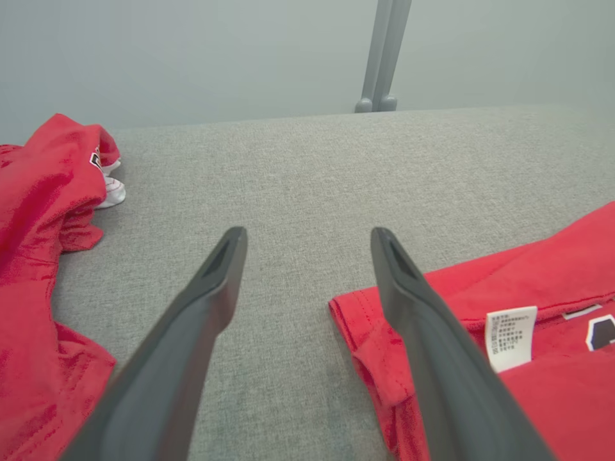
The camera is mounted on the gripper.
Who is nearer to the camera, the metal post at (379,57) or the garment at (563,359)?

garment

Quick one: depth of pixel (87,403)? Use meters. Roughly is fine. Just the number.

0.14

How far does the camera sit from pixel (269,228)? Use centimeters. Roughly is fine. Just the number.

23

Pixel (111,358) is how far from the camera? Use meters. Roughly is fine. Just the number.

0.16

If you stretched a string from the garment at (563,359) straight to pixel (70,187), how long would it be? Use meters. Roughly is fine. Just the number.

0.30

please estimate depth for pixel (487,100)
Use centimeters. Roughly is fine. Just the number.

79

